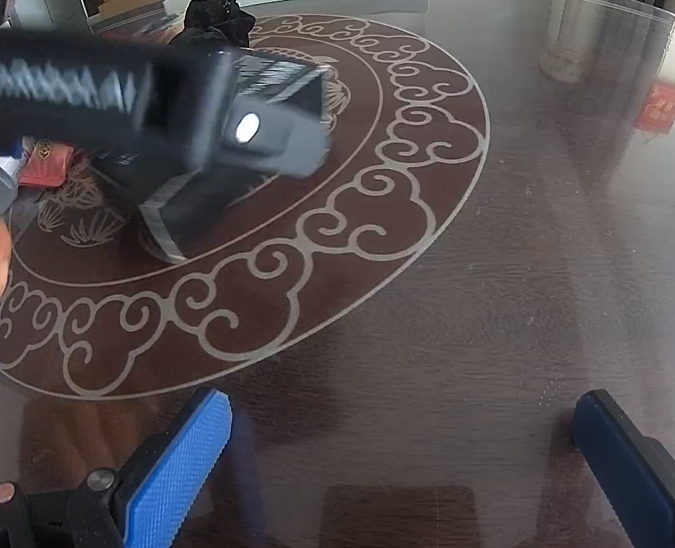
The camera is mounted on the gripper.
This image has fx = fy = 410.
Question: What is the depth separation between the spot at pixel [551, 348] and the spot at pixel [437, 44], the farther of the two? (Unit: inches)
Answer: 5.1

Question: The spot at pixel [160, 323] vs the spot at pixel [345, 18]: is the first one farther from the camera? Write 1 for yes and 0 for no.
Answer: 0

Question: How far would I have to move to get from the spot at pixel [551, 348] to the spot at pixel [437, 44] in a straight line? (Unit: inches)
Answer: 8.9

